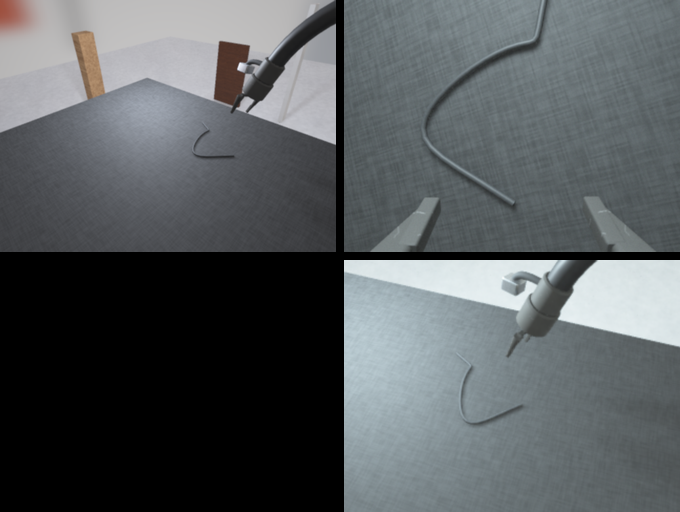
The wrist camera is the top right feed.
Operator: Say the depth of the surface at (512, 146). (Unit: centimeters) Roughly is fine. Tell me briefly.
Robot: The surface at (512, 146) lies at roughly 25 cm from the camera.
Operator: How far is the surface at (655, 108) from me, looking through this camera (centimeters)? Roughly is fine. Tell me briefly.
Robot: In this image, the depth of the surface at (655, 108) is roughly 22 cm.
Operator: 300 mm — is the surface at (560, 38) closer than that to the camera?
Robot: yep
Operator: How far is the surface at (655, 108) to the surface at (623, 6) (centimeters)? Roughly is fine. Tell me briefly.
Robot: The surface at (623, 6) lies at a distance from the surface at (655, 108) of about 10 cm.
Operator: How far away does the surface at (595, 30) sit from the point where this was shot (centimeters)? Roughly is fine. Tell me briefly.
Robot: The z-distance from the camera to the surface at (595, 30) is 23 cm.
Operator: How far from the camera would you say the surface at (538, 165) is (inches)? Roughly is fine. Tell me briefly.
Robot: The surface at (538, 165) has a depth from the camera of 10 in.
